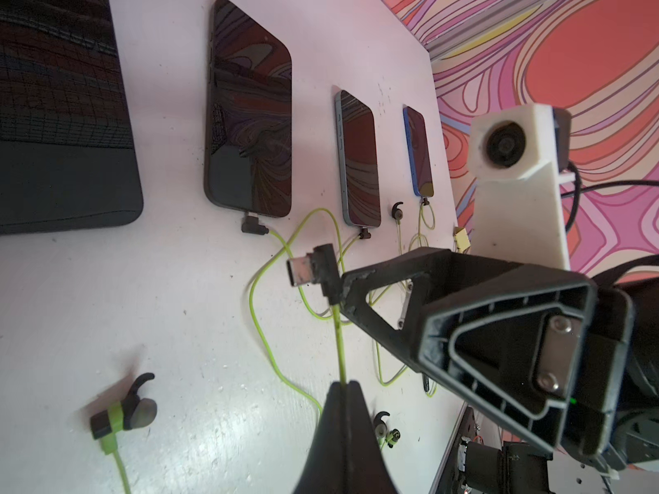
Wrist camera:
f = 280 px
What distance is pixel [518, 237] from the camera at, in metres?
0.15 metres
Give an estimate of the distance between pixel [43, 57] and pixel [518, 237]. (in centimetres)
25 centimetres
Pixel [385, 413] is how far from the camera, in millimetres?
301 millimetres
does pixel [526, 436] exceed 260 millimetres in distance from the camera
No
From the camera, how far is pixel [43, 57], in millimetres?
130 millimetres
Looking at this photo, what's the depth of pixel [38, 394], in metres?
0.12 metres
